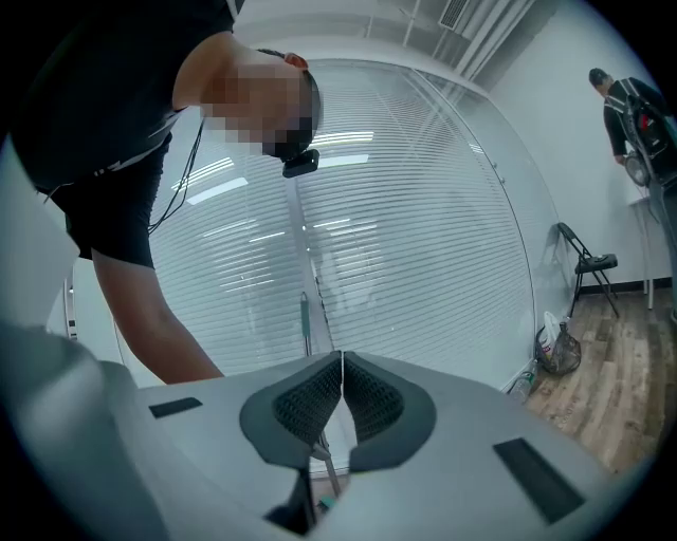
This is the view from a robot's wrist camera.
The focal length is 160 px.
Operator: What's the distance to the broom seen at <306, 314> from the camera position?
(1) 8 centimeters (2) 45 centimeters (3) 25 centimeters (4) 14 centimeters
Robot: 2
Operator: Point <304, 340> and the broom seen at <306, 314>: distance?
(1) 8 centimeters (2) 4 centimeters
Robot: 1
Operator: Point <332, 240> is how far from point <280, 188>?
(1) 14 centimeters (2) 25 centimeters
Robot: 2
